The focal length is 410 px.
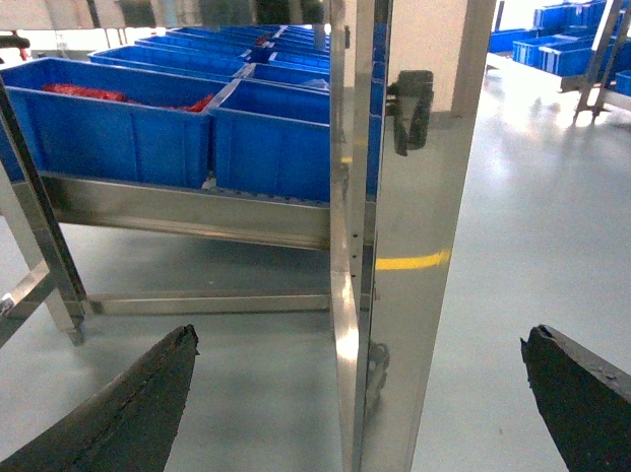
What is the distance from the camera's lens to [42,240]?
770mm

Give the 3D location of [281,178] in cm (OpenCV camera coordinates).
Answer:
(-7.3, -12.6, 88.8)

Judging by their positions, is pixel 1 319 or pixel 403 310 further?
pixel 1 319

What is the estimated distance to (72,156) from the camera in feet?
2.767

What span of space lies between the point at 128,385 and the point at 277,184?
83.3cm

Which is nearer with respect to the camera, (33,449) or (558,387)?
(33,449)

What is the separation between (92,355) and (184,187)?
1.345 feet

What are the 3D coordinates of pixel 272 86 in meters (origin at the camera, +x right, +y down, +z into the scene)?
(-0.115, -0.405, 1.104)

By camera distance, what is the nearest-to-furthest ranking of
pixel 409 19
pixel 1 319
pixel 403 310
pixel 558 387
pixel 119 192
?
1. pixel 558 387
2. pixel 409 19
3. pixel 403 310
4. pixel 1 319
5. pixel 119 192

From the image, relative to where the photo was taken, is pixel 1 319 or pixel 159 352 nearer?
pixel 159 352

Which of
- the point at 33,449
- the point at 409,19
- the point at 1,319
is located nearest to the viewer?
the point at 33,449

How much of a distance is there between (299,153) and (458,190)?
70.8cm

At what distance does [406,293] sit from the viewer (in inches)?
8.08

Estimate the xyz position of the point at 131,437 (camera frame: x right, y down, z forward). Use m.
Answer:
(-0.033, 0.037, 0.072)

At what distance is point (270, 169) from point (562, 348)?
2.695 ft

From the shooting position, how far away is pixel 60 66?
3.452 feet

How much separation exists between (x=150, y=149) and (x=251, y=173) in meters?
0.208

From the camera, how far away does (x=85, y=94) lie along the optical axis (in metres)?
1.031

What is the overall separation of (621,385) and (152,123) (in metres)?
0.863

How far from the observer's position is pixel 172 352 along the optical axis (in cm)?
8.5

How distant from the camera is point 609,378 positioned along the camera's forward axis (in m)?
0.077

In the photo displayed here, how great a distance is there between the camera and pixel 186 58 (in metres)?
1.466

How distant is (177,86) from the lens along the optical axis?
3.537 ft
